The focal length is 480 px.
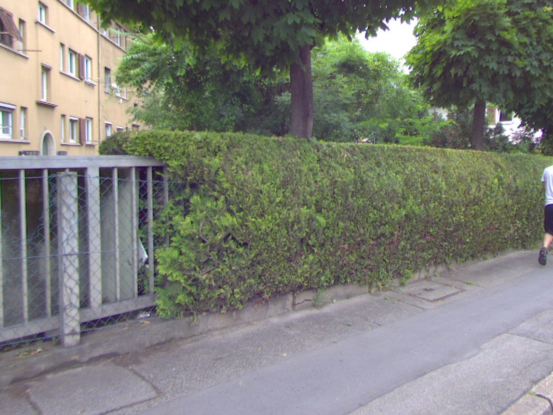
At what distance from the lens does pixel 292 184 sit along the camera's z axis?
428 centimetres

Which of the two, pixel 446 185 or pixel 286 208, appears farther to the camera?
pixel 446 185

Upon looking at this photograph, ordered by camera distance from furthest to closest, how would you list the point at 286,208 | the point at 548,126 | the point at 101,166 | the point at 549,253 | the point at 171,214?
the point at 548,126 → the point at 549,253 → the point at 286,208 → the point at 171,214 → the point at 101,166

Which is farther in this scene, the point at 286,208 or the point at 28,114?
the point at 28,114

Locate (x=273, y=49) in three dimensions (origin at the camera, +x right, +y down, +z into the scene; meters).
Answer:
(-0.02, -1.26, 3.89)

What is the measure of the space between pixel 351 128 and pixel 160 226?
32.8 ft

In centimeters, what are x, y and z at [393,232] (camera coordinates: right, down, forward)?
(131, 26, 541)

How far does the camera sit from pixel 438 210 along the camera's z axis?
600 centimetres

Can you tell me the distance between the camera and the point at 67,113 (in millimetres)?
20762

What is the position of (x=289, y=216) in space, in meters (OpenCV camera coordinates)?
(0.11, 0.07, 4.20)

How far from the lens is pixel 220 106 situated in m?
12.7

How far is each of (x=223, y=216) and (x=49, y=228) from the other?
124 centimetres

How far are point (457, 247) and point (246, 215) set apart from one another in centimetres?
388

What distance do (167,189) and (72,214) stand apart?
715mm

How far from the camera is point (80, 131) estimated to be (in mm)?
22167

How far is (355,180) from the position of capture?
4844 mm

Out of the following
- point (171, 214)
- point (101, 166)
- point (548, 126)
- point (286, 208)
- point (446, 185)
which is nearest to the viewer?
point (101, 166)

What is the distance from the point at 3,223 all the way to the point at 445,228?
16.6ft

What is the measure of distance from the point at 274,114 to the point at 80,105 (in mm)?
13123

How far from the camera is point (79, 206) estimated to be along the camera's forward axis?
336 cm

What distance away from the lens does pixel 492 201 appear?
274 inches

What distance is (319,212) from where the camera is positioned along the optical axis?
4568 millimetres

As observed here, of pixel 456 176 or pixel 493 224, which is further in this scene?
pixel 493 224
